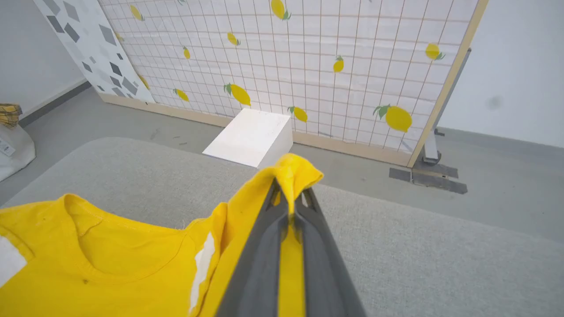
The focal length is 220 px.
**Question:** Camera distance of the surface at (236, 100)?
**Answer:** 0.907 m

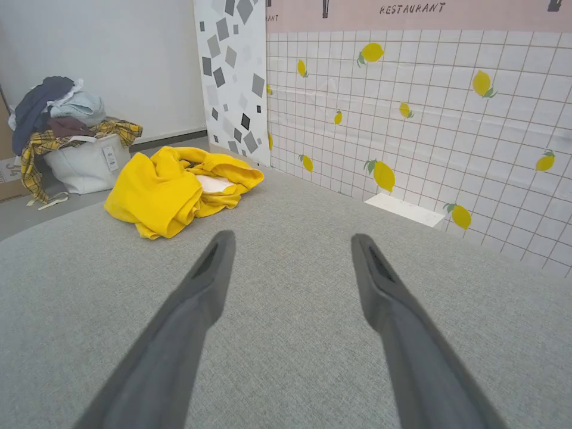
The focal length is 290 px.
**Question:** Camera distance of the surface at (47, 117)?
**Answer:** 1.129 m

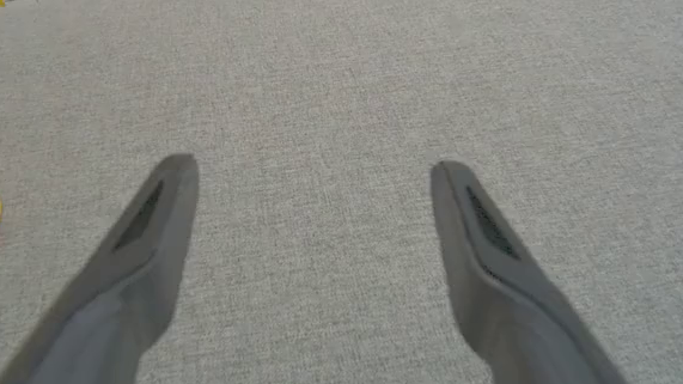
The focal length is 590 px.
**Question:** Camera distance of the surface at (552, 235)?
**Answer:** 0.215 m

